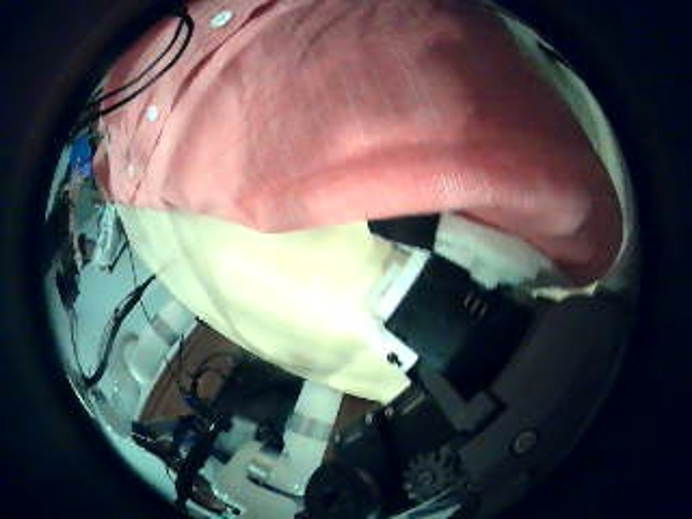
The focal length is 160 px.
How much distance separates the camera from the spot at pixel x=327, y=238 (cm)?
7.9 cm from the camera.
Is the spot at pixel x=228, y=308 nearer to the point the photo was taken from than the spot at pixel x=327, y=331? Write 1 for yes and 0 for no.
0
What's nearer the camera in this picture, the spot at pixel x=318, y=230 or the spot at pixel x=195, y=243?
Going with the spot at pixel x=318, y=230.
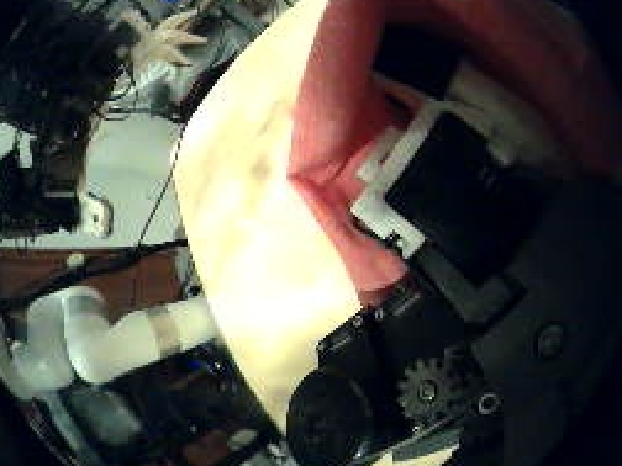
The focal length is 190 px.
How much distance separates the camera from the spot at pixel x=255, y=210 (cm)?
24.2 cm from the camera.
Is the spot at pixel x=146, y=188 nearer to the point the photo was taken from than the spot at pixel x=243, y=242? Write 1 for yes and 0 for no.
0
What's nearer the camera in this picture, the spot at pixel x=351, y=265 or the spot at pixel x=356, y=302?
Going with the spot at pixel x=351, y=265.
